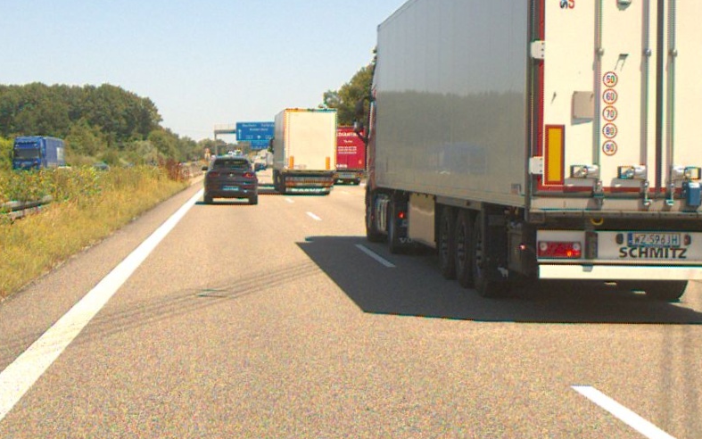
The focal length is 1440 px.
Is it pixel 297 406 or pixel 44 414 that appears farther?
pixel 297 406

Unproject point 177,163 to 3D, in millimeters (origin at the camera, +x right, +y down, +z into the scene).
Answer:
(-9620, -2959, 79498)

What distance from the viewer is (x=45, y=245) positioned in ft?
73.0

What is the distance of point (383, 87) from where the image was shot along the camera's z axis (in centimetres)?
2798

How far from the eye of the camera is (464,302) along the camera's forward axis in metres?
16.5

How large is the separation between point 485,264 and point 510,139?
7.69 ft

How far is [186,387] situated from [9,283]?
728cm

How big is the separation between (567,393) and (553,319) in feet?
15.1

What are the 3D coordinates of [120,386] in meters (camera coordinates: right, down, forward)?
(-1.59, 1.10, 9.96)

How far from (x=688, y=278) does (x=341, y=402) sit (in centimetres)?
499

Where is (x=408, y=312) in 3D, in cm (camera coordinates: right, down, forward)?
(59, 93, 1522)

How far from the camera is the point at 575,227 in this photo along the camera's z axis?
15.0 meters

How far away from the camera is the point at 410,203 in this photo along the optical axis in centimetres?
2382

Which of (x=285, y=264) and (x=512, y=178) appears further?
(x=285, y=264)

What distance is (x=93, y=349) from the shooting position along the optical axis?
1178cm

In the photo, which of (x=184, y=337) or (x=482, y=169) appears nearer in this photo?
(x=184, y=337)

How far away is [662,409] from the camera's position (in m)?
9.43

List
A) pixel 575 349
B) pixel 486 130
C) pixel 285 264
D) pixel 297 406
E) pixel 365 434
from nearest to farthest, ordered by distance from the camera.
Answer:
pixel 365 434, pixel 297 406, pixel 575 349, pixel 486 130, pixel 285 264

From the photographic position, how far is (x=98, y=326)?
44.6ft

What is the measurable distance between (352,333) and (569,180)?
2.39 meters

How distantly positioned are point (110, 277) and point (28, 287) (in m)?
1.80

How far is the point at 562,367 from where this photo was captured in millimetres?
11335

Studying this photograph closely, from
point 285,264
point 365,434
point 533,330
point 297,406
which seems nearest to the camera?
point 365,434
